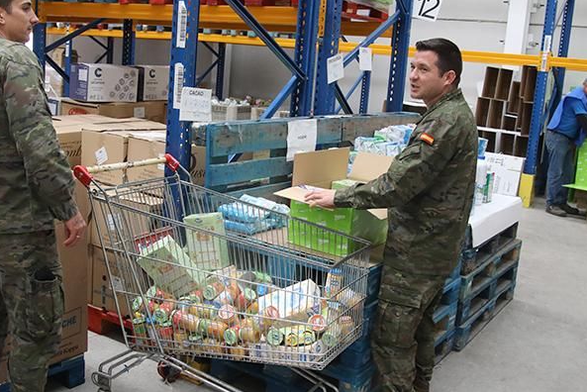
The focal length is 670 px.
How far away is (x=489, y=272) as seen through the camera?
494cm

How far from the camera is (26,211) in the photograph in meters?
2.63

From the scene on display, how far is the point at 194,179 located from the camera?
4154 millimetres

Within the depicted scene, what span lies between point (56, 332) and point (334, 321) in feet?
3.91

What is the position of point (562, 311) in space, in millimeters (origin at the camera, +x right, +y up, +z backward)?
(2203, -943, -5522)

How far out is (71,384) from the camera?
3571 mm

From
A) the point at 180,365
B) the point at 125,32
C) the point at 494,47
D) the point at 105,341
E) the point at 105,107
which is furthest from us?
the point at 494,47

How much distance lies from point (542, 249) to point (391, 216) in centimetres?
482

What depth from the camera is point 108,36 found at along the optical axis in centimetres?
1203

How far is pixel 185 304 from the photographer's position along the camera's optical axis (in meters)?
2.98

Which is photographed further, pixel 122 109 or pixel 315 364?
pixel 122 109

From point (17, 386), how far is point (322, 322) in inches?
51.6

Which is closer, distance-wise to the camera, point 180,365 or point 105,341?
point 180,365

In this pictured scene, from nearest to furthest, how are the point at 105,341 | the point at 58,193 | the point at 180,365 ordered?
the point at 58,193 < the point at 180,365 < the point at 105,341

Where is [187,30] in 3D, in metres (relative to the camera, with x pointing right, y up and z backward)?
(-0.55, 0.86, -3.44)

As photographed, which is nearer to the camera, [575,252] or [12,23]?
[12,23]

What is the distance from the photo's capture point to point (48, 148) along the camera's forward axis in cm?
251

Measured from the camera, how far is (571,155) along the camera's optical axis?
943cm

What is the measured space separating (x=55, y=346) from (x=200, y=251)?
0.75m

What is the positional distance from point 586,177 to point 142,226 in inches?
306

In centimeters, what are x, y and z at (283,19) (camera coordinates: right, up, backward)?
(-7, 128, -482)

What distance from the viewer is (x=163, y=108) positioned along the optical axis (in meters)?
7.15

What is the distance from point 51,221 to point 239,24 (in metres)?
3.86
